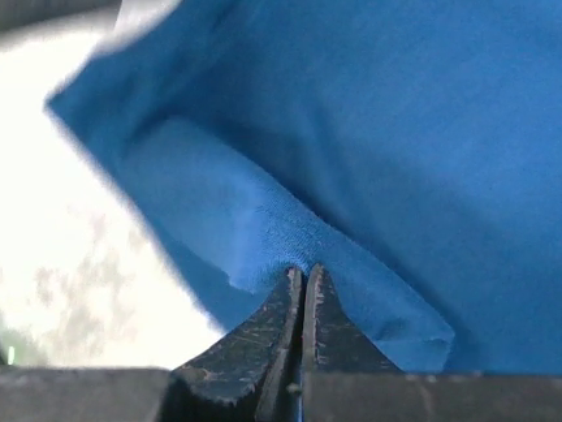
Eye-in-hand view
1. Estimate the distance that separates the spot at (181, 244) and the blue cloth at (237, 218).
56 mm
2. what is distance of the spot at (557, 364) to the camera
207 mm
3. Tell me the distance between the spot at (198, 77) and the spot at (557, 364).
216 mm
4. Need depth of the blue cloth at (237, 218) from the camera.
232 mm
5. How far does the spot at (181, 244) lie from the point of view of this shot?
276 mm
